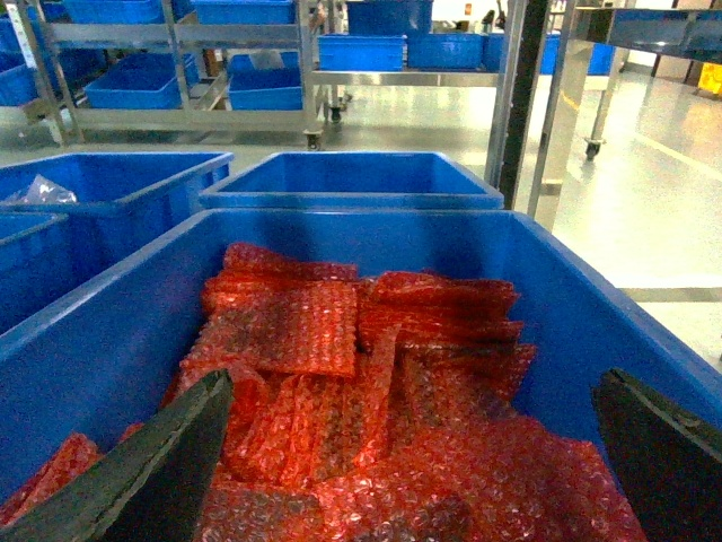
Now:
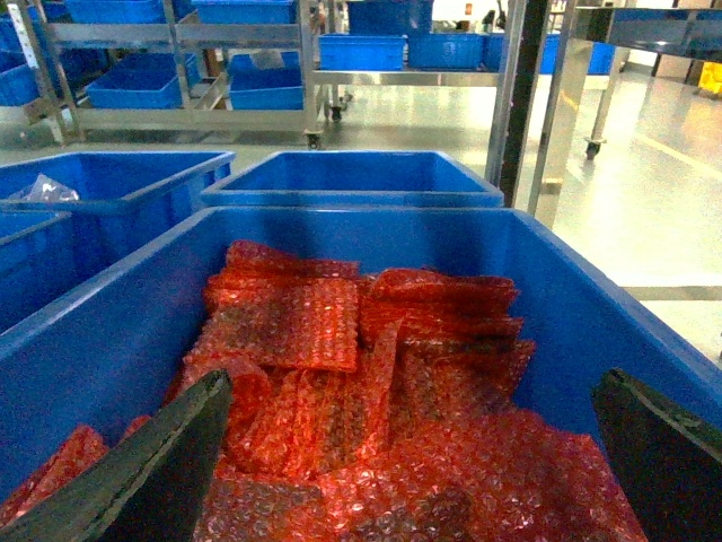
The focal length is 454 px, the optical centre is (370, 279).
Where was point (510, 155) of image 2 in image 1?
[510, 156]
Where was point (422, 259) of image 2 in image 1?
[421, 261]
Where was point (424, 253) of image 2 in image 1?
[423, 255]
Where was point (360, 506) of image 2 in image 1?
[358, 516]
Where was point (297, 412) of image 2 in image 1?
[294, 418]
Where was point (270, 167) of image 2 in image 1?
[268, 168]
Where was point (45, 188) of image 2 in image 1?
[42, 189]
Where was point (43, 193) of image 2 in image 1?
[40, 195]
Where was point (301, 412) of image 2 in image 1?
[299, 418]
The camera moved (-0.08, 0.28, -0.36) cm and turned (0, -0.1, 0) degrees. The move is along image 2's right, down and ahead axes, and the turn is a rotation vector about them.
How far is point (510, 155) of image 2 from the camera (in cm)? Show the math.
In image 1: (510, 156)
Lens distortion: small
Without the rotation = (510, 156) rotated by (0, 0.1, 0) degrees = (511, 156)
Parallax in x = 511 − 510 = 1 px, too small to triangulate
Depth by eye ≈ 75.6 cm
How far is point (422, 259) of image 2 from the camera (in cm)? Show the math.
In image 1: (421, 261)
Lens distortion: small
Without the rotation = (421, 261) rotated by (0, 0.1, 0) degrees = (422, 261)
Parallax in y = 261 − 259 = 2 px, too small to triangulate
Depth by eye ≈ 51.6 cm
